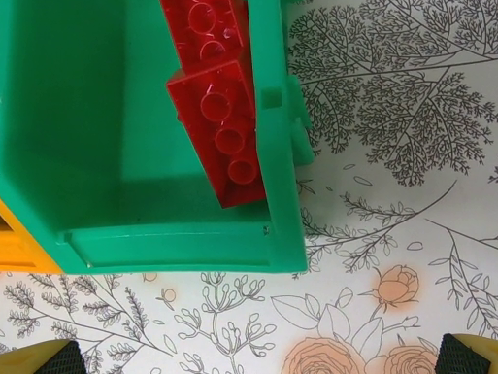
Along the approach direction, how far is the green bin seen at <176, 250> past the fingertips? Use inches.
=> around 2.8 in
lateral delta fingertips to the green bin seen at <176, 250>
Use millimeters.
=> left: 35 mm
